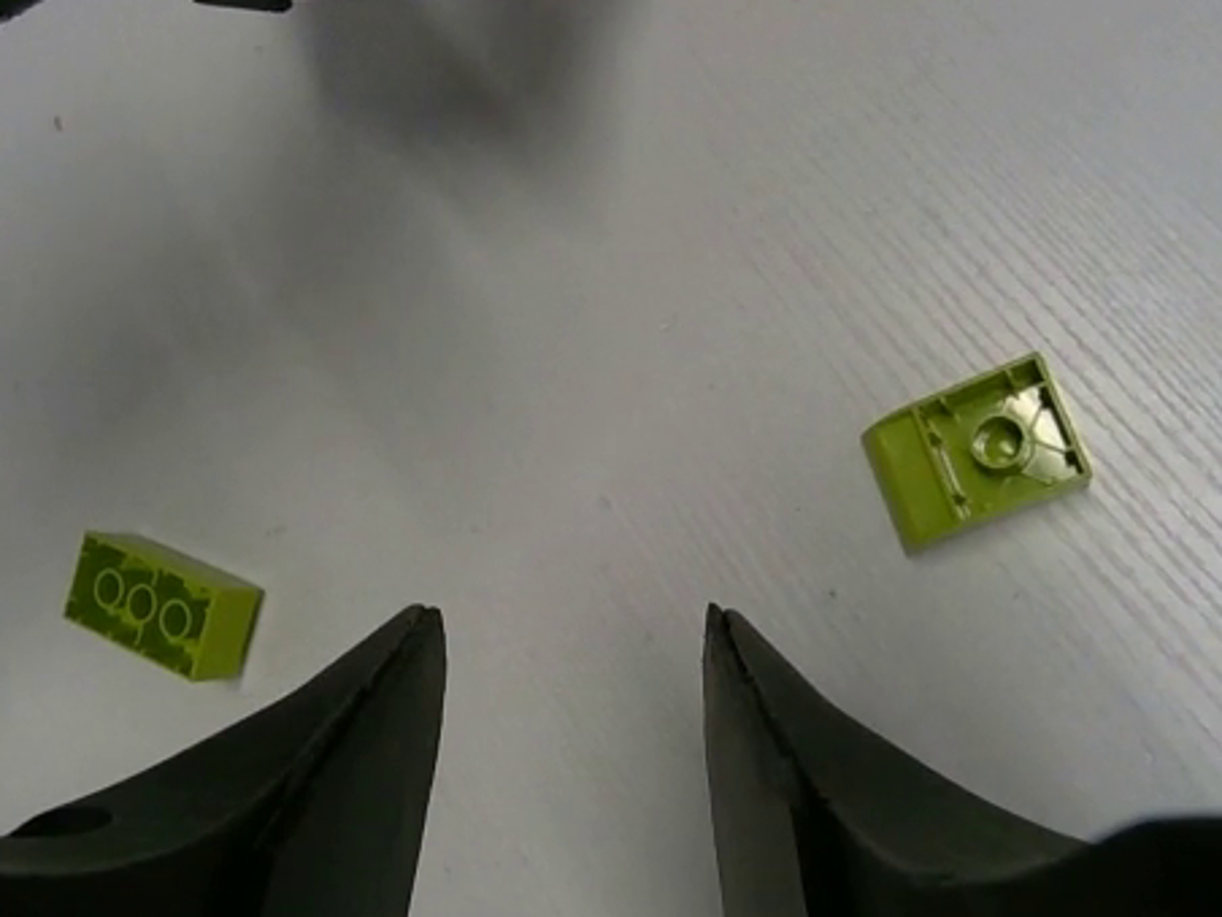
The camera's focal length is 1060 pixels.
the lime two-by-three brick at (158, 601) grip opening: 4 cm
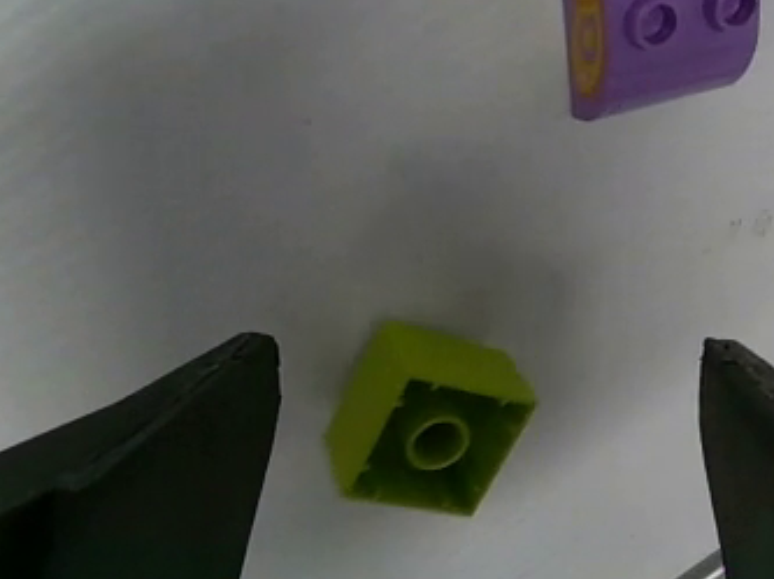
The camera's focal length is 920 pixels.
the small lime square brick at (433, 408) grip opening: 4 cm
